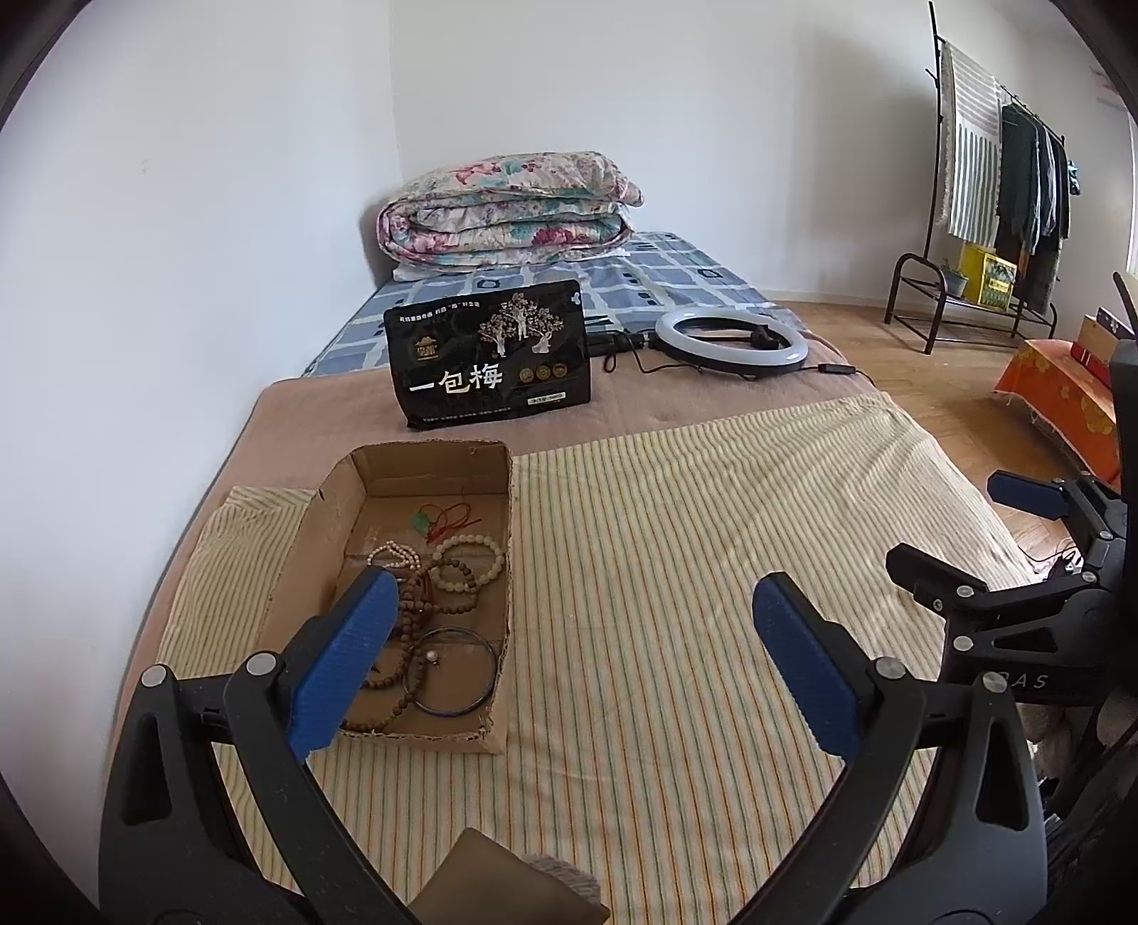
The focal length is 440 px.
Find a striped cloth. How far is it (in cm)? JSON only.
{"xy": [661, 759], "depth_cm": 22.1}
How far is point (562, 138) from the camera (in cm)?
132.3
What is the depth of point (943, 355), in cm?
139.6
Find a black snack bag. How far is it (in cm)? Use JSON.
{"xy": [471, 358], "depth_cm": 49.7}
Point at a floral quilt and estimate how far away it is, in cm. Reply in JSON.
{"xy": [551, 207], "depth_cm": 107.1}
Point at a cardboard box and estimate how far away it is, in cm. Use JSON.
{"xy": [365, 505], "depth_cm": 40.2}
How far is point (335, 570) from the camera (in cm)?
33.2
